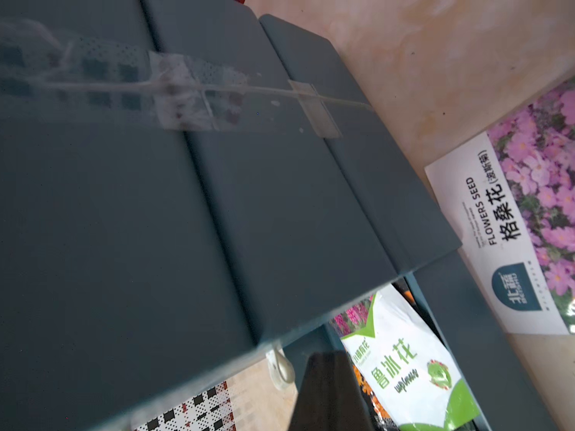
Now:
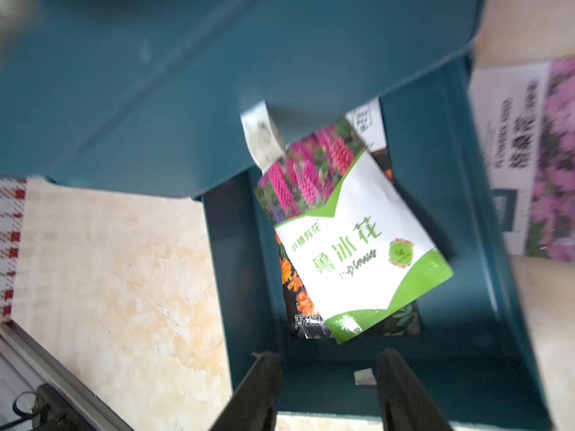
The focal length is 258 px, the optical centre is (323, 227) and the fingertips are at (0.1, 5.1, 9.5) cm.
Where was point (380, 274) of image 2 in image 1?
[428, 393]
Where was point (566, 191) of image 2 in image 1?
out of view
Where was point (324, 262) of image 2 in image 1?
[380, 375]
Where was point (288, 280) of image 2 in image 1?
[361, 384]
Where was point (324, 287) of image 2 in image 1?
[388, 397]
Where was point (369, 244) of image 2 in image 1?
[409, 364]
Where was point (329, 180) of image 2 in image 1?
[362, 304]
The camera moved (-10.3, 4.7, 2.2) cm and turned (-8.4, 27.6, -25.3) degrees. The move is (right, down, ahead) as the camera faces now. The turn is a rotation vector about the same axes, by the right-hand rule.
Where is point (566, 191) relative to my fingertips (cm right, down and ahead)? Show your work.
Same point in image 1: out of view, so can't triangulate
Estimated depth ≈ 15.4 cm
Right of the camera = (x - centre x) × depth / focal length = (566 - 323) × 15.4 / 258 = 14.5 cm
Down from the camera = (y - centre y) × depth / focal length = (191 - 227) × 15.4 / 258 = -2.1 cm
Offset = (right, down, depth) - fingertips = (14.5, -2.1, 15.4) - (0.1, 5.1, 9.5) = (14.4, -7.2, 5.9) cm
Between the fingers? no
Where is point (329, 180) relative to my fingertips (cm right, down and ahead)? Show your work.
Same point in image 1: (362, 304)
Lens distortion: small
With the camera's turn undone = (362, 304) rotated by (8.4, -27.6, 25.3) degrees = (208, 250)
Disparity in x = 208 - 329 = -121 px
Pixels from centre = 208 - 323 = -115 px
Depth = (focal length × move right - pixels from centre × move ahead) / disparity = (258 × (-10.3) - (-115) × 2.2) / (-121) = (-2657.4 - (-253)) / (-121) = -2404.4 / (-121) = 19.9 cm
Right of the camera ≈ 0.4 cm
Down from the camera ≈ -3.4 cm
Offset = (right, down, depth) - fingertips = (0.4, -3.4, 19.9) - (0.1, 5.1, 9.5) = (0.3, -8.5, 10.4) cm
Between the fingers? no
